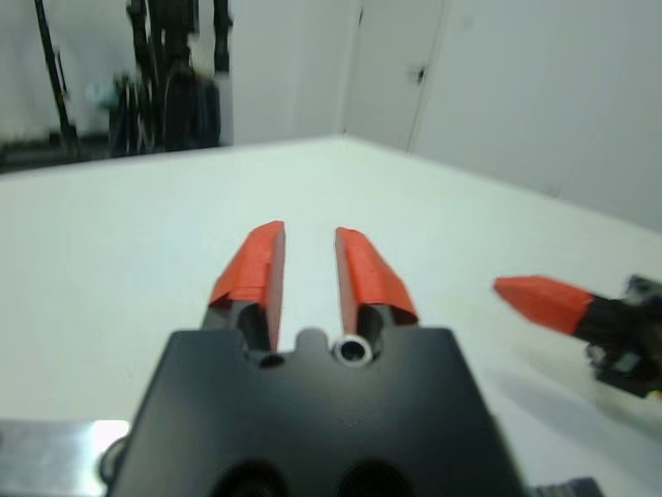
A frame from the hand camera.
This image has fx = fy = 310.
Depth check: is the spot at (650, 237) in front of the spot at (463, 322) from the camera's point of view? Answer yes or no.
no
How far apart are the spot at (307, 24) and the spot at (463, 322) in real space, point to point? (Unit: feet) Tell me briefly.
9.1 feet
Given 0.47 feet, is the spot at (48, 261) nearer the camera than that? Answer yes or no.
no
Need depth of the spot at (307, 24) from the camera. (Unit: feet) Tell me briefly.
Depth: 7.7 feet.
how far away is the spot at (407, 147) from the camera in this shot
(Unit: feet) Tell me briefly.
Estimated at 7.8 feet.
